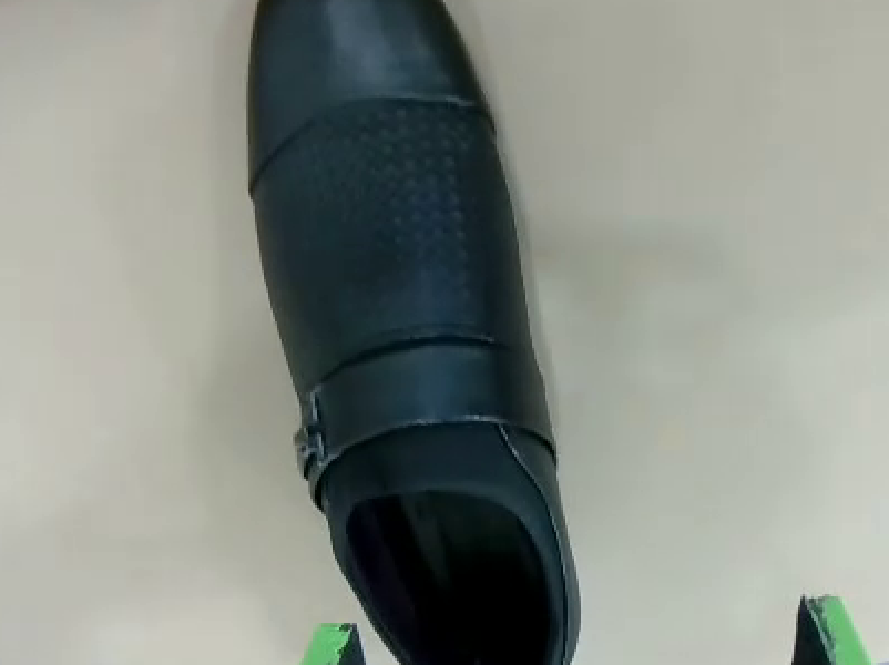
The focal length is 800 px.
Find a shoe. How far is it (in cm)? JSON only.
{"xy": [395, 269], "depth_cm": 22.1}
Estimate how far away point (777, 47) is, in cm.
26.3
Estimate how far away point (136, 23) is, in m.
0.253
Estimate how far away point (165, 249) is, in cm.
28.5
